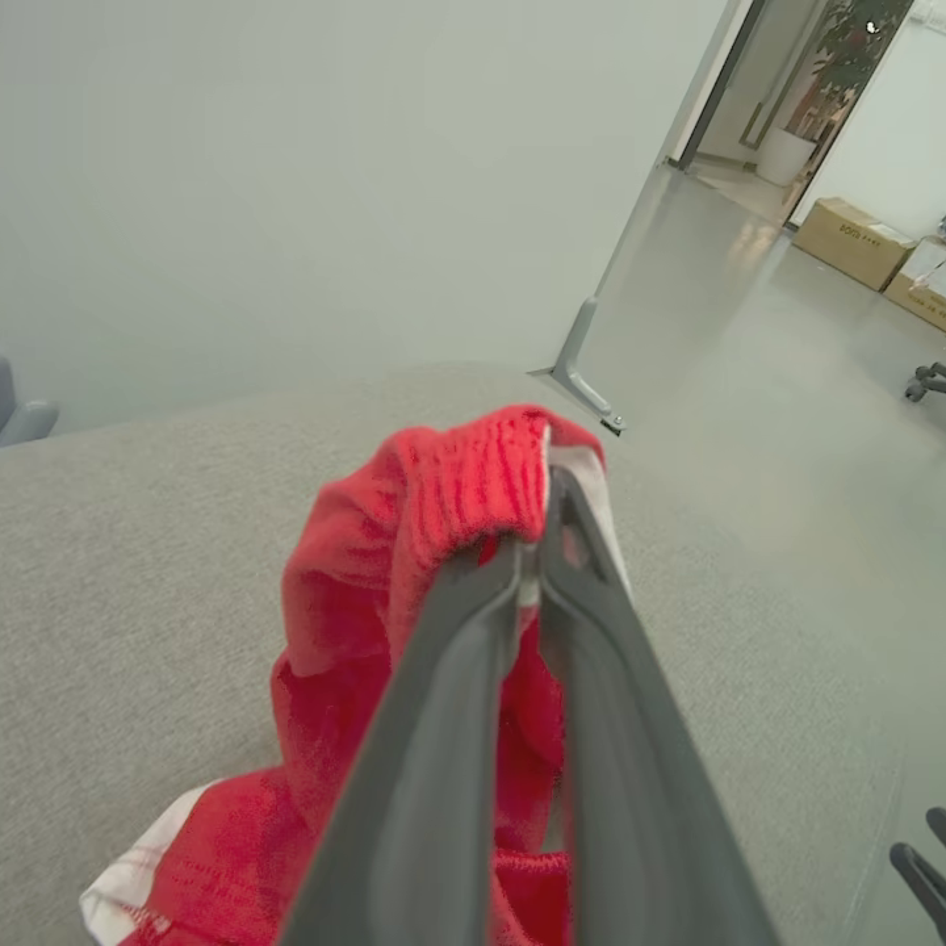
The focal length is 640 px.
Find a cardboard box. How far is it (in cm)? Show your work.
Pixel: (844, 238)
Edges: (808, 216), (898, 268)
Span in the image = √((898 − 808)² + (268 − 216)²) = 104 px
True span ≈ 52.8 cm
Depth = focal length × true span / span in the image = 640 × 52.8 / 104 = 324.9 cm
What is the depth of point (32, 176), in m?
0.528
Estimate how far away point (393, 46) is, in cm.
68.3
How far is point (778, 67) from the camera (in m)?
4.070
